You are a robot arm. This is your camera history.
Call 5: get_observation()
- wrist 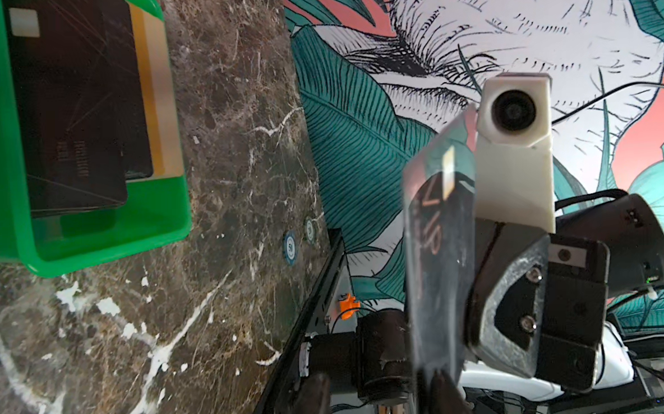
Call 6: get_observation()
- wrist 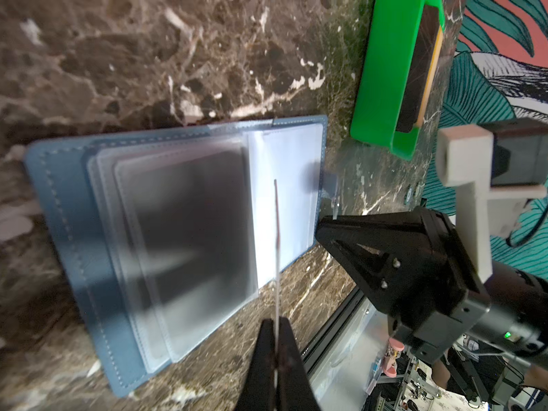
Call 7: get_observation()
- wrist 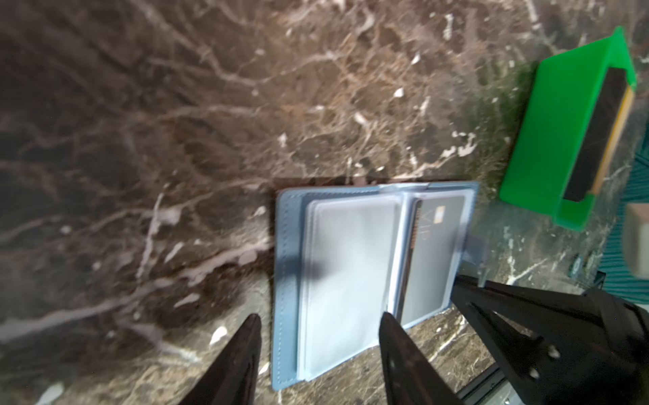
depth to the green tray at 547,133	17.5 cm.
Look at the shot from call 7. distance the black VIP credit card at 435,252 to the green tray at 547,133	12.7 cm.
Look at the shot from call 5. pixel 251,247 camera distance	39.3 cm.
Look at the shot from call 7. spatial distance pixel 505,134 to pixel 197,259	23.8 cm.
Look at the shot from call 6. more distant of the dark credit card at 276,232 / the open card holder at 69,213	The dark credit card.
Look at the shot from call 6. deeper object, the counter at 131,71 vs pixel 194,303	Pixel 194,303.
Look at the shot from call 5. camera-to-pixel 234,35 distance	40.8 cm.
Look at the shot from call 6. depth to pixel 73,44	6.7 cm.
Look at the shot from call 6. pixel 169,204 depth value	9.4 cm.
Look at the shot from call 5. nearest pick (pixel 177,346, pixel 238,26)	Pixel 177,346.
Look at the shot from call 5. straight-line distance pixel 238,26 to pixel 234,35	1.6 cm.
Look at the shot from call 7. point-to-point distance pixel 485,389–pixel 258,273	36.7 cm.
